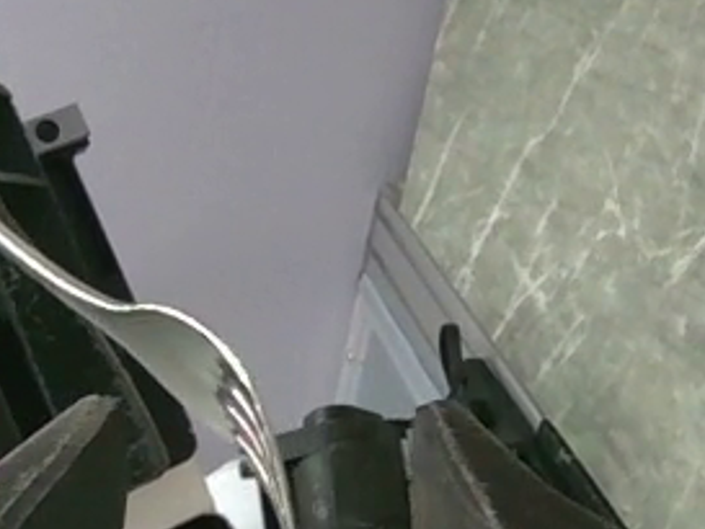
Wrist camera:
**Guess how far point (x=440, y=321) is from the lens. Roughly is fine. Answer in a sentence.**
The distance from the camera to point (x=440, y=321) is 0.73 m.

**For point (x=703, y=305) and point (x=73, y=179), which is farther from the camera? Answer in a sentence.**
Depth comparison of point (x=703, y=305) and point (x=73, y=179): the farther is point (x=703, y=305).

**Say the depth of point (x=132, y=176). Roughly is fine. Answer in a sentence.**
In this image, the depth of point (x=132, y=176) is roughly 0.77 m.

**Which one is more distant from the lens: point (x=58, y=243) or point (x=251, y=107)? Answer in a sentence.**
For point (x=58, y=243) versus point (x=251, y=107), the deeper object is point (x=251, y=107).

